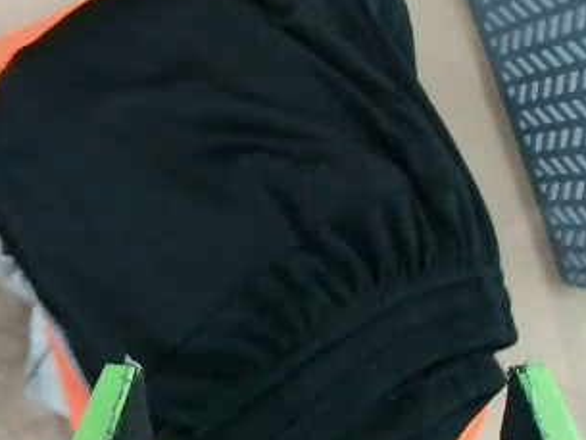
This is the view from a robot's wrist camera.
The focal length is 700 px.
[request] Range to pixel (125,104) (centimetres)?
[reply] 21.1 cm
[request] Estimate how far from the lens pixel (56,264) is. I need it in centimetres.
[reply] 20.5 cm
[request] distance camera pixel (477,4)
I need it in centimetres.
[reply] 33.2 cm
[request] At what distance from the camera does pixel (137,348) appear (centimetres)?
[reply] 20.7 cm
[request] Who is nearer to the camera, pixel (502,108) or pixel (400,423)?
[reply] pixel (400,423)
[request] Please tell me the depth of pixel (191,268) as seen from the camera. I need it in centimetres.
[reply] 21.0 cm
